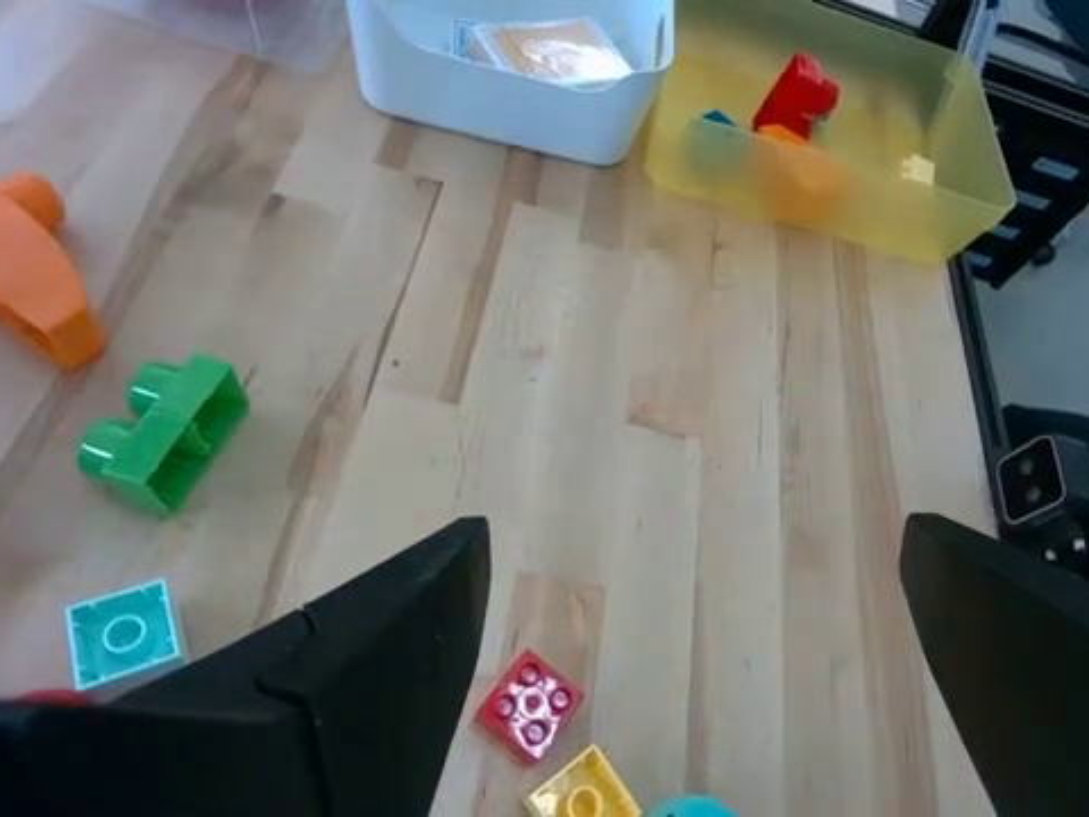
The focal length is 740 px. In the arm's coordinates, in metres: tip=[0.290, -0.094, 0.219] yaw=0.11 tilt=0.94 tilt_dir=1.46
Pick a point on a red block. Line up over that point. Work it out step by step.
Red block: at (532, 702)
Spot straight below the gripper: (507, 745)
Gap right in the picture ~ 0.009 m
Gap up in the picture ~ 0.016 m
Picture right, in the arm's axes = (cos(yaw), sin(yaw)) = (cos(0.11), sin(0.11)) = (0.994, 0.110)
Picture up, in the arm's axes = (-sin(yaw), cos(yaw)) = (-0.110, 0.994)
Move = gap right * picture right + gap up * picture up = 0.009 * (0.994, 0.110) + 0.016 * (-0.110, 0.994) = (0.007, 0.017) m
New position = tip + move = (0.290, -0.094) + (0.007, 0.017) = (0.297, -0.077) m
Distance to move = sqrt(0.007**2 + 0.017**2) = 0.018 m
Lined up to begin with (within 0.02 m)? 0.018 < 0.02, so yes
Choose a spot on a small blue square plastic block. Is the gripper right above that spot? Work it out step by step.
Small blue square plastic block: at (123, 634)
Spot straight below the gripper: (507, 745)
Gap right in the picture ~ -0.144 m
Gap up in the picture ~ 0.031 m
Picture right, in the arm's axes = (cos(yaw), sin(yaw)) = (cos(0.11), sin(0.11)) = (0.994, 0.110)
Picture up, in the arm's axes = (-sin(yaw), cos(yaw)) = (-0.110, 0.994)
Move = gap right * picture right + gap up * picture up = -0.144 * (0.994, 0.110) + 0.031 * (-0.110, 0.994) = (-0.147, 0.015) m
New position = tip + move = (0.290, -0.094) + (-0.147, 0.015) = (0.143, -0.079) m
Distance to move = sqrt((-0.147)**2 + 0.015**2) = 0.148 m
Lined up (within 0.02 m)? 0.148 >= 0.02, so no
